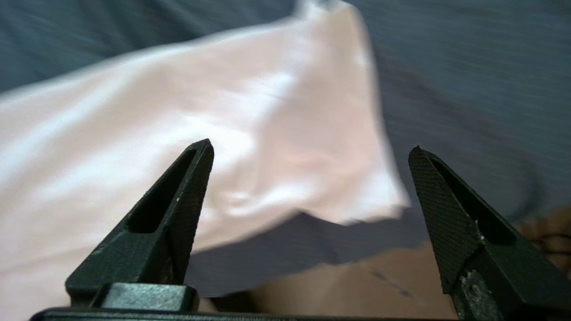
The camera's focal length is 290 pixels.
the spot at pixel column 67, row 226 range from camera: 23.3 cm
the spot at pixel column 144, row 35 range from camera: 23.8 cm
the spot at pixel column 298, row 47 range from camera: 23.0 cm
the spot at pixel column 523, row 86 range from camera: 23.5 cm
the spot at pixel column 363, row 238 range from camera: 26.3 cm
the spot at pixel column 195, row 127 range from camera: 22.5 cm
